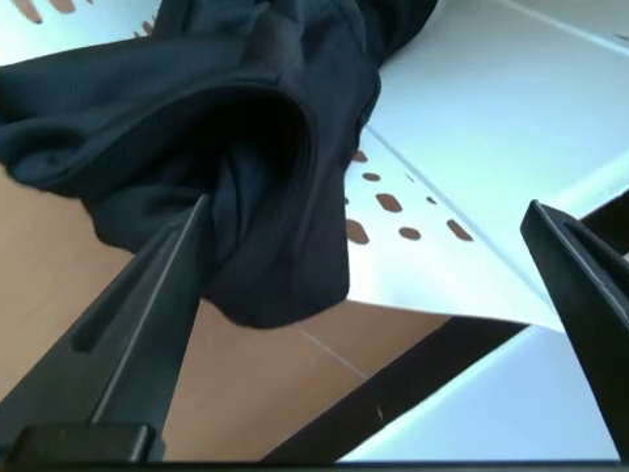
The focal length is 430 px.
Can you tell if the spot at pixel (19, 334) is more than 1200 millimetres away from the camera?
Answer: Nope.
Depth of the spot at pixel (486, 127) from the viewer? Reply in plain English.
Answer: Looking through the camera, the spot at pixel (486, 127) is about 285 millimetres away.
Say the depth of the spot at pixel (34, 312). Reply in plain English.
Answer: The spot at pixel (34, 312) sits 508 millimetres from the camera.
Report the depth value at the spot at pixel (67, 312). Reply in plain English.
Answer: The picture puts the spot at pixel (67, 312) at a depth of 515 millimetres.
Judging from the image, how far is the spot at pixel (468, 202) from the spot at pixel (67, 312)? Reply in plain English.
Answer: The distance separating the spot at pixel (468, 202) and the spot at pixel (67, 312) is roughly 480 millimetres.
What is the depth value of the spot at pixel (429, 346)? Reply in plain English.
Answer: From the viewpoint of this photo, the spot at pixel (429, 346) is 693 millimetres away.
